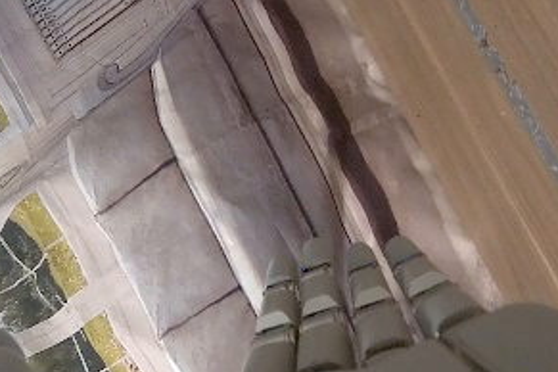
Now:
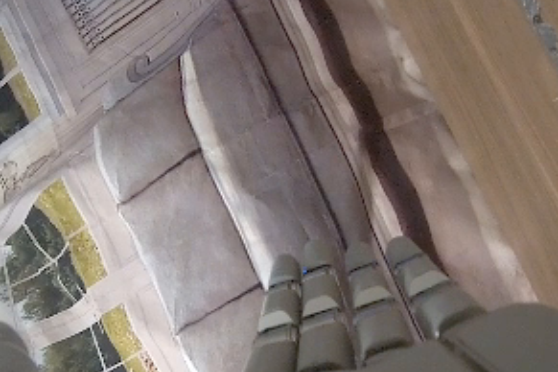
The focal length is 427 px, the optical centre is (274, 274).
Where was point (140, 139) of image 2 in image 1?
[115, 148]
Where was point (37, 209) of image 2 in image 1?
[12, 222]
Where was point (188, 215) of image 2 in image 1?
[166, 223]
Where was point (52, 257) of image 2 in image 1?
[30, 269]
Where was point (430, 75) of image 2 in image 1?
[392, 81]
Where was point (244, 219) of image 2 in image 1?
[221, 225]
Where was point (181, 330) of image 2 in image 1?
[164, 335]
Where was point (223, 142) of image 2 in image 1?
[197, 150]
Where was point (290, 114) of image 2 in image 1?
[262, 121]
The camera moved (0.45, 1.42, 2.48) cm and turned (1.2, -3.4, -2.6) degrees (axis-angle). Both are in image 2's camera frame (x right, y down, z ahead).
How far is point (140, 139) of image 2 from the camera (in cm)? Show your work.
In image 1: (115, 148)
Lens distortion: small, but non-square pixels can throw off triangulation
Depth ≈ 59.9 cm
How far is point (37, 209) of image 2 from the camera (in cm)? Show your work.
In image 1: (12, 222)
Lens distortion: small, but non-square pixels can throw off triangulation
Depth ≈ 66.0 cm
